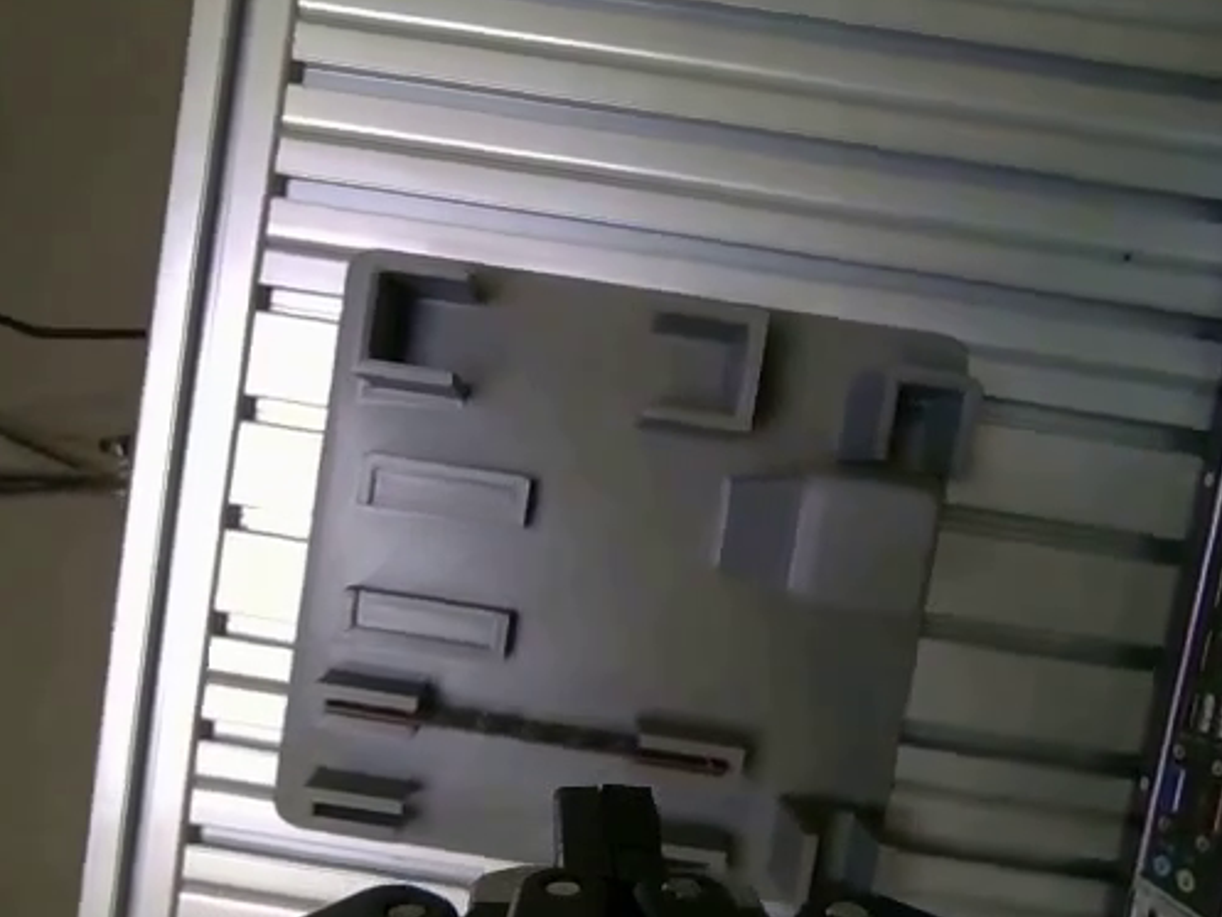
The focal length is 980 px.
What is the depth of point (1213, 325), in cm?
33.4
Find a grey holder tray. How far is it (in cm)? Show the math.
Position in the image: (630, 522)
Endpoints: (314, 535), (917, 627)
Span in the image = √((917 − 314)² + (627 − 535)²) = 610 px
Real span ≈ 21.4 cm
Distance from the camera = focal length × real span / span in the image = 980 × 21.4 / 610 = 34.4 cm
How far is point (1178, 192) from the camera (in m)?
0.331
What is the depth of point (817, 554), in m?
0.203
